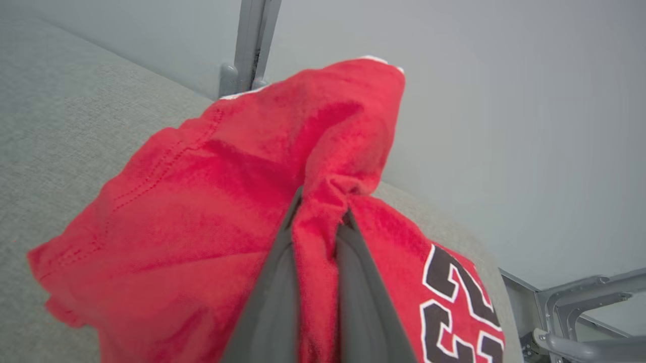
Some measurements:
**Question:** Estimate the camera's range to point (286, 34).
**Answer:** 42.8 centimeters

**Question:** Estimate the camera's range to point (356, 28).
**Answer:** 39.6 centimeters

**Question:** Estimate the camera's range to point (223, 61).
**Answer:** 48.7 centimeters

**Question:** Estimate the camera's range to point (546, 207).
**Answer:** 54.8 centimeters

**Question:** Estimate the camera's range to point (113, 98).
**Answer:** 20.2 centimeters

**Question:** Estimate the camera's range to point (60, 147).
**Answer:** 15.8 centimeters

